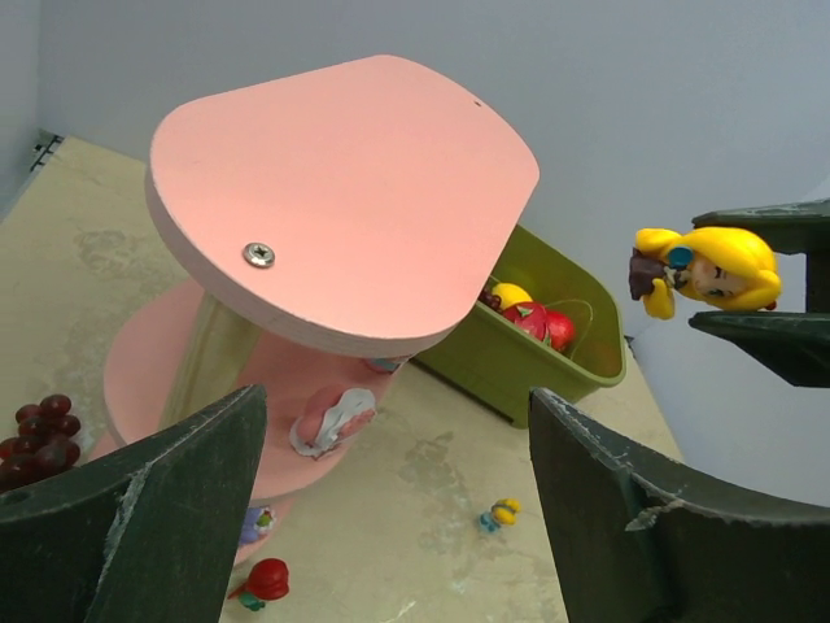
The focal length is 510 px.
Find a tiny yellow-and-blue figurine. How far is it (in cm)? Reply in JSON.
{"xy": [502, 513], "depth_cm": 59.4}
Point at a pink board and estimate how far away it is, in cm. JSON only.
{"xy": [384, 184], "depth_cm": 30.0}
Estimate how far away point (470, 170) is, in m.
0.377
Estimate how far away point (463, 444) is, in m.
0.694
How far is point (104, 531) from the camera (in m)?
0.070
